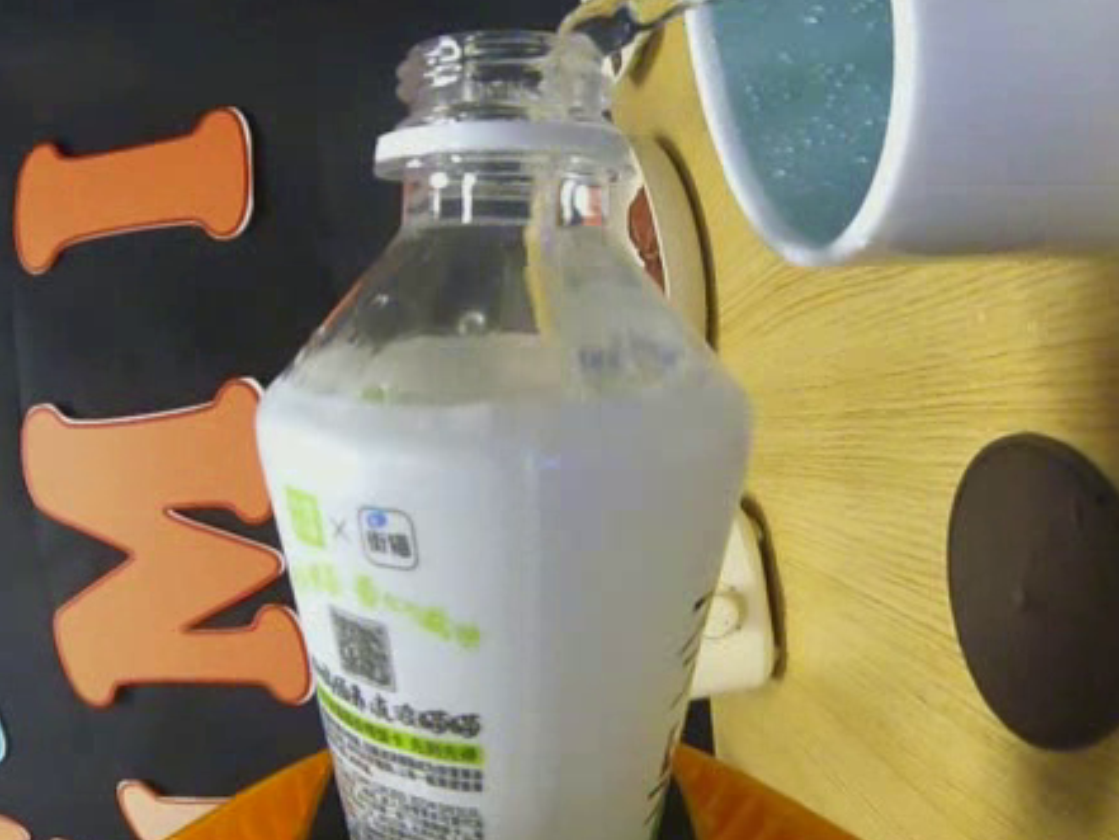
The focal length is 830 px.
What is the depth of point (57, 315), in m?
0.755
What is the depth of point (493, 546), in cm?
8.0
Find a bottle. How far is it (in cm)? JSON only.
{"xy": [508, 409], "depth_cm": 7.9}
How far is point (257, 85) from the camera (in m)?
0.752
